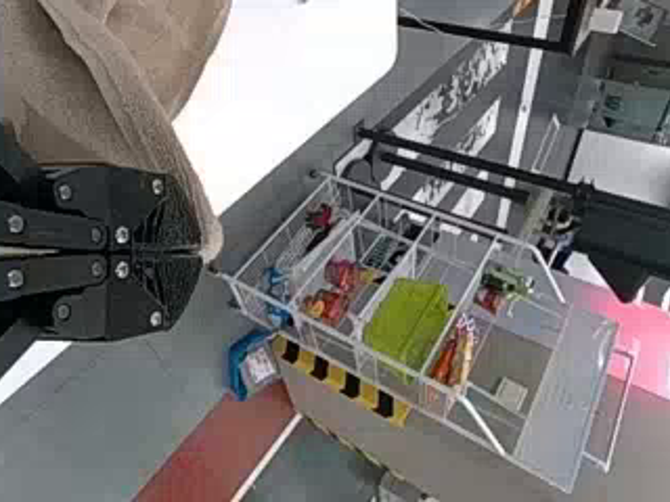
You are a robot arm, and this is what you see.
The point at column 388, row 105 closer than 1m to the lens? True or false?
False.
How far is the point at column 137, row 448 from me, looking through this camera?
Around 1.85m.
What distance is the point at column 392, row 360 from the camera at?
Around 1.49m.
